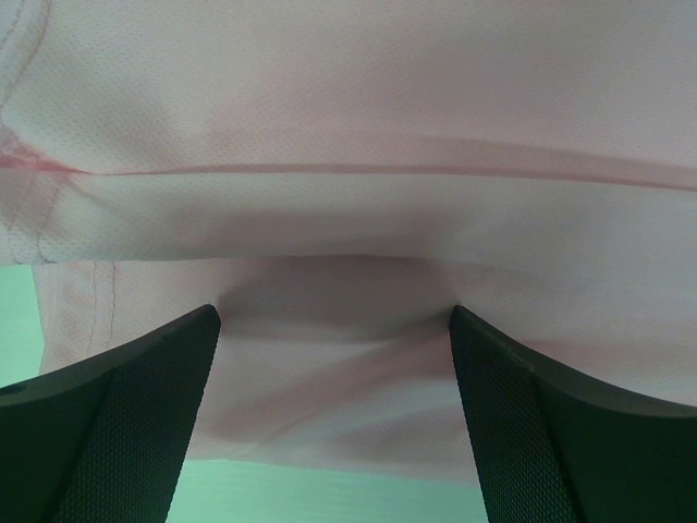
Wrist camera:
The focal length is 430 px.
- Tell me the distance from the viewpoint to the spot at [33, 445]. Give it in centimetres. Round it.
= 6
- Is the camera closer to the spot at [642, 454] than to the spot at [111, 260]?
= yes
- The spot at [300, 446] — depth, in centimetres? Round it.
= 17
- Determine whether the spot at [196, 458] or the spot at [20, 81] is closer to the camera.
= spot at [20, 81]
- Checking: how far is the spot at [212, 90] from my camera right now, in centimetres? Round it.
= 13
